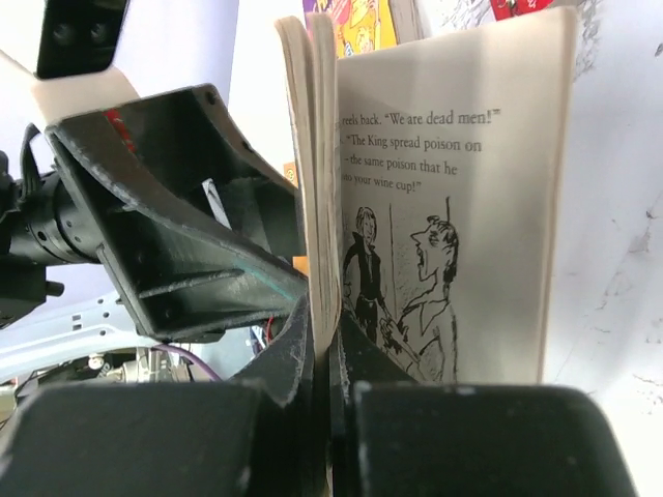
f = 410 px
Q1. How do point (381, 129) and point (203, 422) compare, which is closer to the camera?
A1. point (203, 422)

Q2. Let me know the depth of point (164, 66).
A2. 610 mm

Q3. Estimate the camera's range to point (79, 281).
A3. 688 mm

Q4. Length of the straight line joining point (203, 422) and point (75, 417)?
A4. 11 mm

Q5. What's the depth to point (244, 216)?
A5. 233 mm

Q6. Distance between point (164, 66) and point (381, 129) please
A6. 611 mm

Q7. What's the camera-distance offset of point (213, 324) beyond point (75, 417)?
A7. 148 mm

